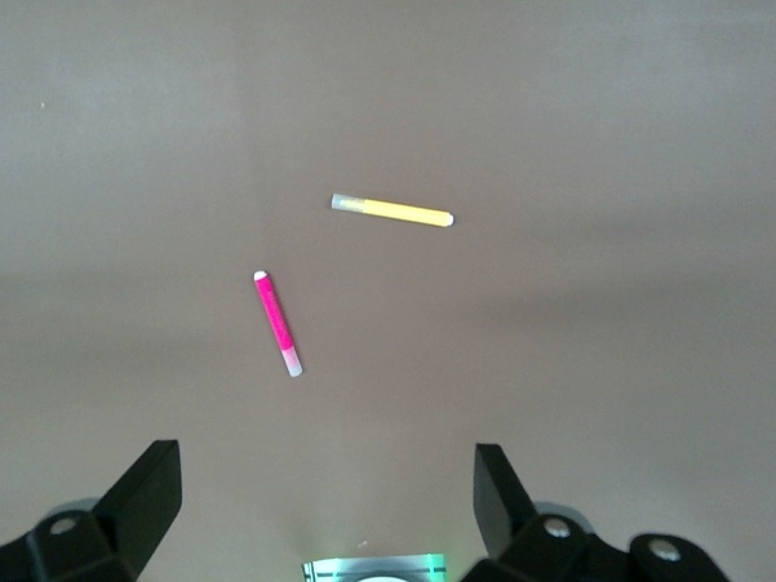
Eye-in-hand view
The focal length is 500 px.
Input: Is the straight-line distance from the robot's fingertips to the magenta pen located at 276,323 at most 63 cm?
Output: Yes.
Input: To put the yellow pen located at 393,210 where the magenta pen located at 276,323 is, should it go right or left in the photo?
Output: Left.
Input: Assuming the magenta pen located at 276,323 stays put, should the yellow pen located at 393,210 be carried down or up in the picture to reach it?
Output: Down.
